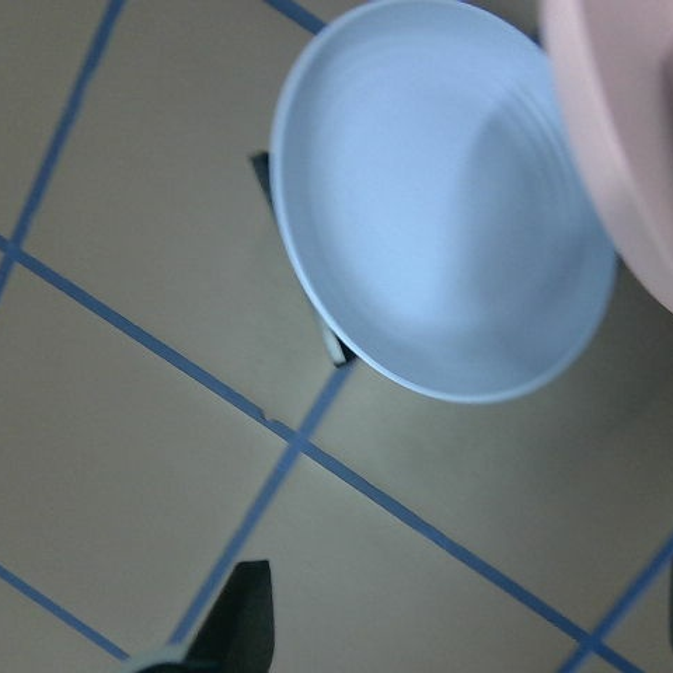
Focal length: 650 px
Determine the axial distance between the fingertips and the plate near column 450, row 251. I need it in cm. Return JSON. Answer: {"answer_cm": 23.3}
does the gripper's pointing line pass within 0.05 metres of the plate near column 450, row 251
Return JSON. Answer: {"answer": false}
